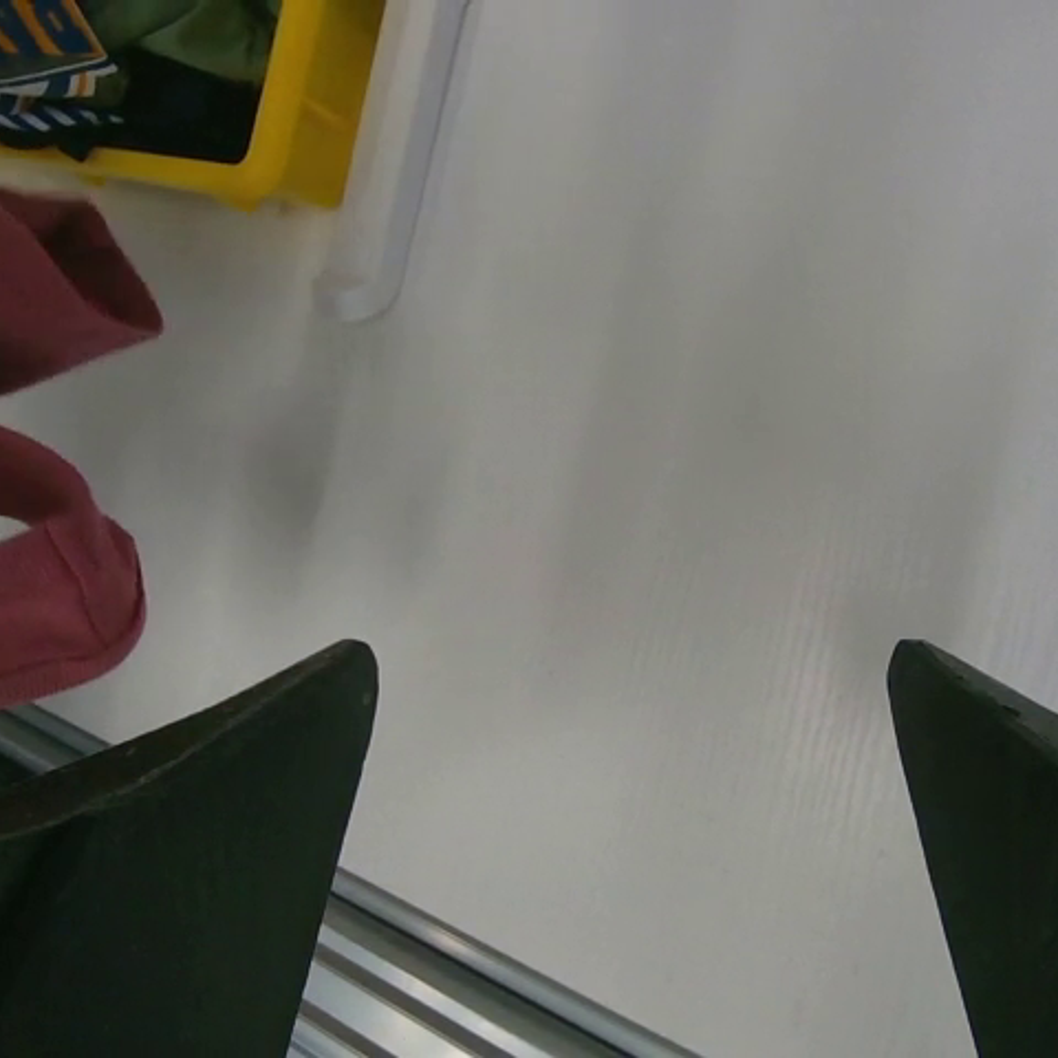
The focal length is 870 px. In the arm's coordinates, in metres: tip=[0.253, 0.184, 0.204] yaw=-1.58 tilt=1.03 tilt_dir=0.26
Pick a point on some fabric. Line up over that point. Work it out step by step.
Fabric: pixel (38, 585)
Spot straight below the gripper: (843, 639)
Offset right in the image ≈ -0.208 m
Offset up in the image ≈ 0.015 m
Image right, in the arm's axes = (cos(yaw), sin(yaw)) = (cos(-1.58), sin(-1.58)) = (-0.009, -1.000)
Image up, in the arm's axes = (-sin(yaw), cos(yaw)) = (1.000, -0.009)
Move = offset right * image right + offset up * image up = -0.208 * (-0.009, -1.000) + 0.015 * (1.000, -0.009) = (0.017, 0.208) m
New position = tip + move = (0.253, 0.184) + (0.017, 0.208) = (0.270, 0.392) m
Length of the move = sqrt(0.017^2 + 0.208^2) = 0.209 m
Lined up before the move (within 0.02 m)? 0.209 >= 0.02, so no
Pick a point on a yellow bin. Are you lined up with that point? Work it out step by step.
Yellow bin: pixel (327, 38)
Spot straight below the gripper: (843, 639)
Offset right in the image ≈ -0.216 m
Offset up in the image ≈ 0.267 m
Image right, in the arm's axes = (cos(yaw), sin(yaw)) = (cos(-1.58), sin(-1.58)) = (-0.009, -1.000)
Image up, in the arm's axes = (-sin(yaw), cos(yaw)) = (1.000, -0.009)
Move = offset right * image right + offset up * image up = -0.216 * (-0.009, -1.000) + 0.267 * (1.000, -0.009) = (0.269, 0.214) m
New position = tip + move = (0.253, 0.184) + (0.269, 0.214) = (0.522, 0.398) m
Length of the move = sqrt(0.269^2 + 0.214^2) = 0.344 m
Lined up (within 0.02 m)? 0.344 >= 0.02, so no
